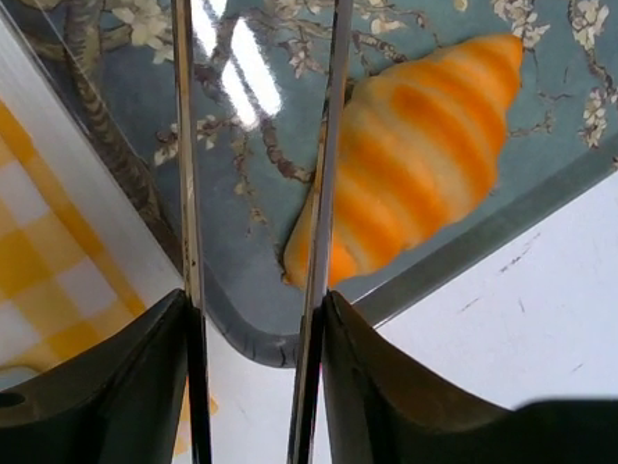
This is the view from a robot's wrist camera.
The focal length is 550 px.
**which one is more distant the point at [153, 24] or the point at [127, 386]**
the point at [153, 24]

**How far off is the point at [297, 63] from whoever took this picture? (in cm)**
roughly 25.0 centimeters

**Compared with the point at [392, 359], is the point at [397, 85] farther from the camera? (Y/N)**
Y

